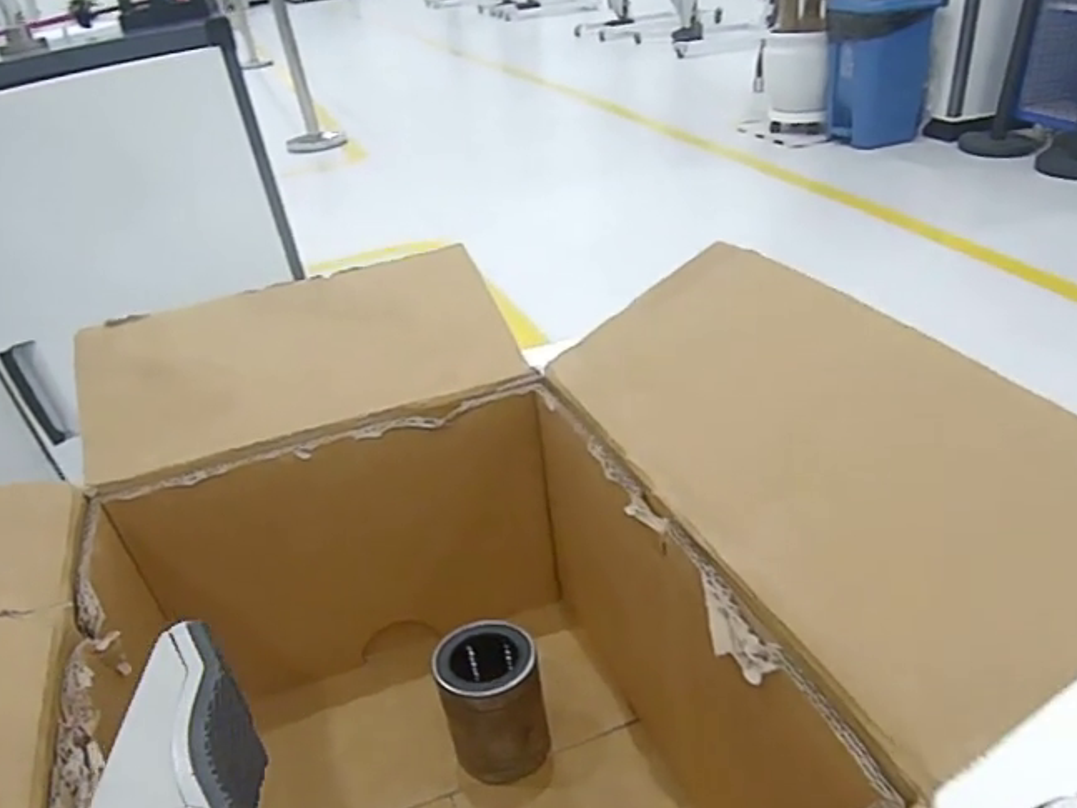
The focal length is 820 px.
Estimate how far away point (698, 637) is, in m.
0.33
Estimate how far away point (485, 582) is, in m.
0.50
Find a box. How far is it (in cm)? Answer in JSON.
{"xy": [798, 555], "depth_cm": 28.4}
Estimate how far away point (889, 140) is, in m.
3.34
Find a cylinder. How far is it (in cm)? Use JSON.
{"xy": [486, 677], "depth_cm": 42.0}
